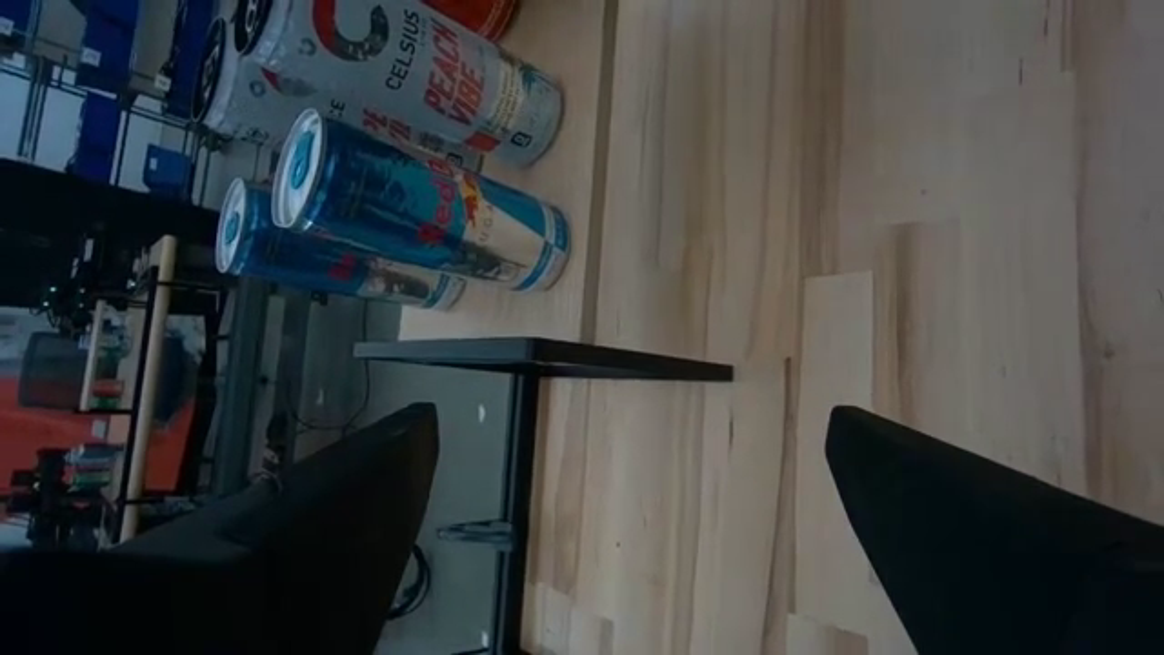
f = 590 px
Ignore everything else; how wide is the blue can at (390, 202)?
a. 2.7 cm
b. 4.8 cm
b
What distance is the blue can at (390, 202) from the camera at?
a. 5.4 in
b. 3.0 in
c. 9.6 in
c
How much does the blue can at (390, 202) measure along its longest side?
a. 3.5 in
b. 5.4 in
b
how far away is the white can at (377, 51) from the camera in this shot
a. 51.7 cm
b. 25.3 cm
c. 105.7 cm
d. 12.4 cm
b
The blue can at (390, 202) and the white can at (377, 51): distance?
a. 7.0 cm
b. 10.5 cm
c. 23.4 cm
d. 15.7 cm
a
